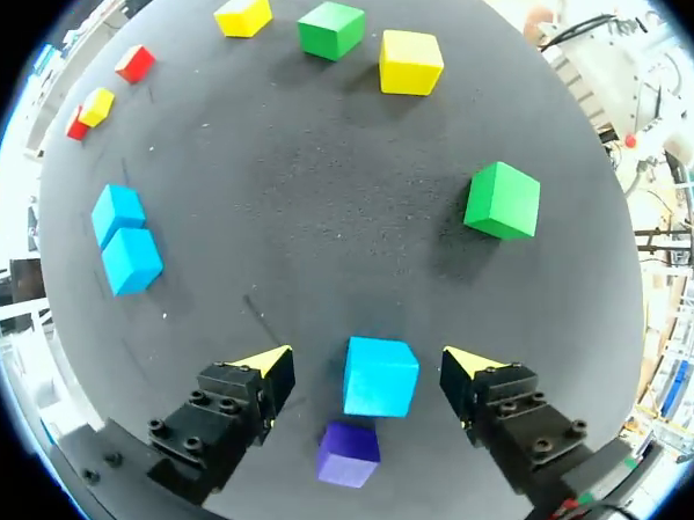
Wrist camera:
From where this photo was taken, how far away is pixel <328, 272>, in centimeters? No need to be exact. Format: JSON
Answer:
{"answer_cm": 12}
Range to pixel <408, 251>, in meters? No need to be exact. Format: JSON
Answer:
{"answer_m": 0.12}
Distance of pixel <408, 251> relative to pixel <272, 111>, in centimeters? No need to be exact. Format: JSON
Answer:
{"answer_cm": 11}
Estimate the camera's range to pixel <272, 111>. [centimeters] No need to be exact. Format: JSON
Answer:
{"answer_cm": 12}
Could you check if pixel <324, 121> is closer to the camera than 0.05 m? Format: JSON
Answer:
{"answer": false}
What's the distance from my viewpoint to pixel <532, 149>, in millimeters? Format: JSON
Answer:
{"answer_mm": 118}
